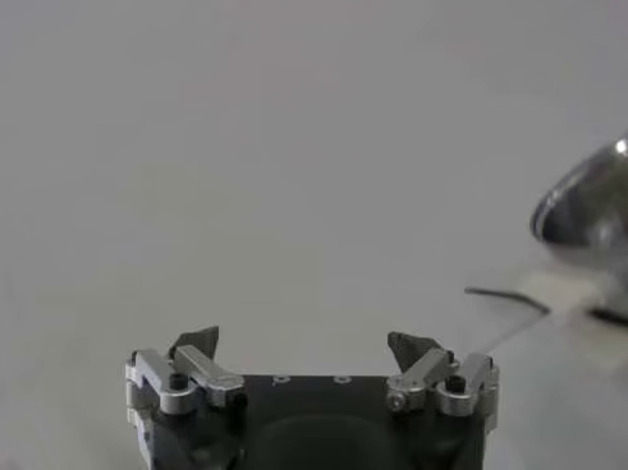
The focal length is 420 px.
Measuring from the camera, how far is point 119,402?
0.664 m

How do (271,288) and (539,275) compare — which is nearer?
(539,275)

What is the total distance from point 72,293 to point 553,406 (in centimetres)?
69.5

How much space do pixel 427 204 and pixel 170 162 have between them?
1.323 feet

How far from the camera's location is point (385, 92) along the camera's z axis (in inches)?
25.35

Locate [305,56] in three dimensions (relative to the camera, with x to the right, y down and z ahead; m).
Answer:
(-0.015, -0.268, 0.634)

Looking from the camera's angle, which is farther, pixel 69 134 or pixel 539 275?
pixel 69 134

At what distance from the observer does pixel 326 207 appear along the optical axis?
2.159ft

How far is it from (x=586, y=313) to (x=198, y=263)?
0.499 meters

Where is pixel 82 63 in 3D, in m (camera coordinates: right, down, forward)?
(-0.354, -0.263, 0.614)

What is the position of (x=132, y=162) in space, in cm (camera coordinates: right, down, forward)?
(-28.2, -11.2, 63.1)

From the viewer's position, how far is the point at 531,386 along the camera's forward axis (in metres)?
0.583

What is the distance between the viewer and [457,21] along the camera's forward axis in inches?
25.04

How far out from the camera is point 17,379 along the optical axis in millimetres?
647

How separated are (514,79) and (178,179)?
53.0cm

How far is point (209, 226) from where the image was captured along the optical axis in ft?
2.127

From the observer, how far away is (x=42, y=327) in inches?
25.26

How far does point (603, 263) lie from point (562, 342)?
13.63 inches

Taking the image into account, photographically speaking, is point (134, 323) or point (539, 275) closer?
point (539, 275)

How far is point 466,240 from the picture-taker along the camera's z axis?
0.677 meters

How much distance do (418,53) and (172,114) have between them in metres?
0.383
